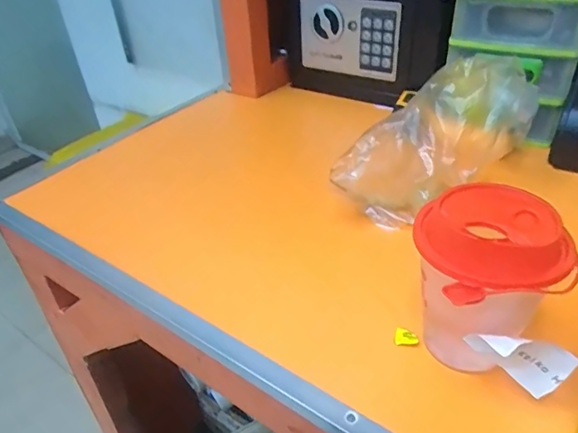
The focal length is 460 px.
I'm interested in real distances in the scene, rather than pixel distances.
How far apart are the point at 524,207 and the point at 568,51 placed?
0.316 m

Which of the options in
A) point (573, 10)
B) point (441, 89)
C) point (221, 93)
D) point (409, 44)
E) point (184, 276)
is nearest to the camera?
point (441, 89)

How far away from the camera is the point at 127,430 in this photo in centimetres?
83.7

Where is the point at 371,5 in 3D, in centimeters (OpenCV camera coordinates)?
(10.6, -27.0, 59.4)

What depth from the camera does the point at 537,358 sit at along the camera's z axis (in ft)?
0.911

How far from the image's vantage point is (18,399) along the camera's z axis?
4.998 feet

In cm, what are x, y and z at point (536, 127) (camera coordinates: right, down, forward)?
(28.9, -10.3, 54.2)

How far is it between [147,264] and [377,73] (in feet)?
2.102

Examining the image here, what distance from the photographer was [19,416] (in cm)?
152.9

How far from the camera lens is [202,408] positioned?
2.873 ft

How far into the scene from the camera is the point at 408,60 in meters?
0.611

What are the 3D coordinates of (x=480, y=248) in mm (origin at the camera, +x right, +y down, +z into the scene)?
(101, 17, 245)

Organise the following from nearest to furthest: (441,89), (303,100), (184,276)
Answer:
(441,89)
(303,100)
(184,276)

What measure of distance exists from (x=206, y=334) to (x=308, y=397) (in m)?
0.091

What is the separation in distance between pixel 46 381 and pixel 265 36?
4.533 feet

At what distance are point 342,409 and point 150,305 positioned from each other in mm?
176

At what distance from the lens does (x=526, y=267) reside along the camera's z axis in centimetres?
24.3

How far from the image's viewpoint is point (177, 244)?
990 millimetres

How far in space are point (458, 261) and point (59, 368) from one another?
156.6cm

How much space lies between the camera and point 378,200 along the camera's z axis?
0.443m

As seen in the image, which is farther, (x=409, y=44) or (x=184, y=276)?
(x=184, y=276)

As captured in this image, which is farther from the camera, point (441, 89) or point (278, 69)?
point (278, 69)

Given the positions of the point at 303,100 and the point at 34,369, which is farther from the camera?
the point at 34,369
